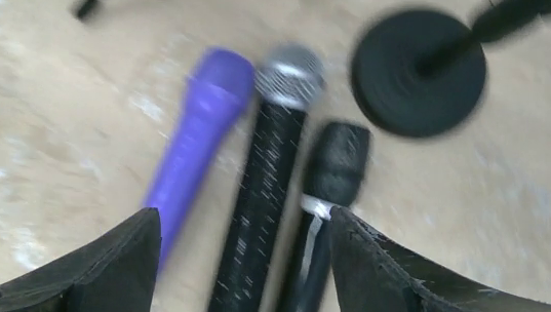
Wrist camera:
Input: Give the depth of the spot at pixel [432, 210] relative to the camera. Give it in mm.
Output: 364 mm
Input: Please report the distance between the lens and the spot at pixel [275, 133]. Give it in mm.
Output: 320 mm
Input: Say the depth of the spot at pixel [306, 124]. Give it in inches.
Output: 13.1 in
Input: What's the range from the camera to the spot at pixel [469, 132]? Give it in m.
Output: 0.371 m
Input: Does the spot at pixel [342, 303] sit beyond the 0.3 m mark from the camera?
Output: nope
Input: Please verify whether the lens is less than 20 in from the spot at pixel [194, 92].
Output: yep
